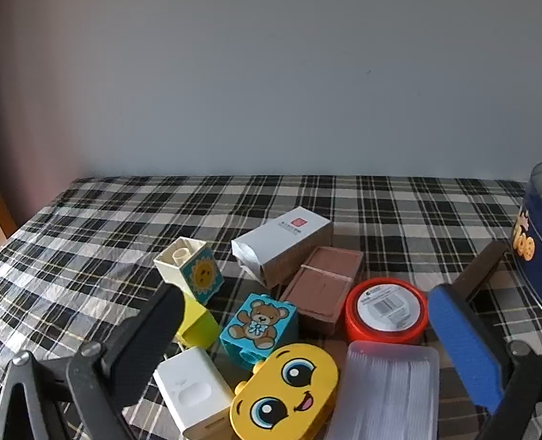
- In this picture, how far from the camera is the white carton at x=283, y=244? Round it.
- 23 cm
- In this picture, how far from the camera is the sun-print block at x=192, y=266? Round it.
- 20 cm
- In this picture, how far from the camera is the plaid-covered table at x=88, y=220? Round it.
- 34 cm
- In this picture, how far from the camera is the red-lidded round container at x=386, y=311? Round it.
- 16 cm
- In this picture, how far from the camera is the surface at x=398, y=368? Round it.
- 13 cm
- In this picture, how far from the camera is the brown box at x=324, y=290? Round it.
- 20 cm
